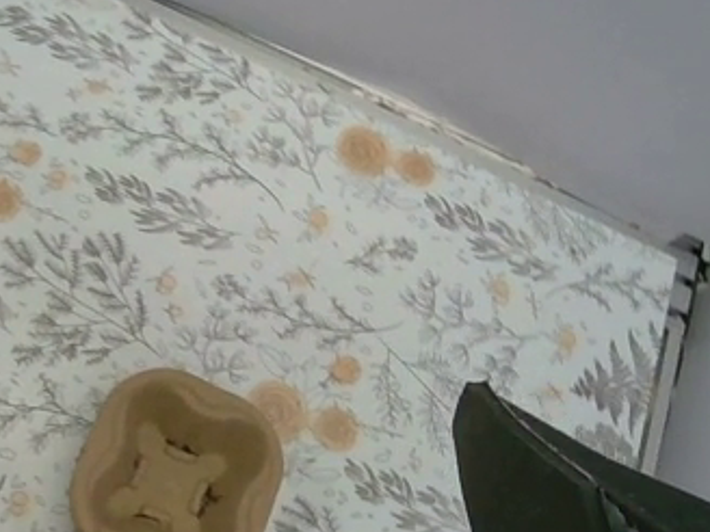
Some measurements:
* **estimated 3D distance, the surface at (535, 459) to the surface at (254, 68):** 53.7 centimeters
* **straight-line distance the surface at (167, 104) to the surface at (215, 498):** 27.2 centimeters
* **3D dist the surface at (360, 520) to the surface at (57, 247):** 25.5 centimeters
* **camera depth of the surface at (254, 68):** 61.6 centimeters
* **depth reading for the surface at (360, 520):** 52.5 centimeters
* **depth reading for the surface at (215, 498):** 47.1 centimeters
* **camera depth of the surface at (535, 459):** 11.6 centimeters
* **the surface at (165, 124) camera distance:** 57.6 centimeters
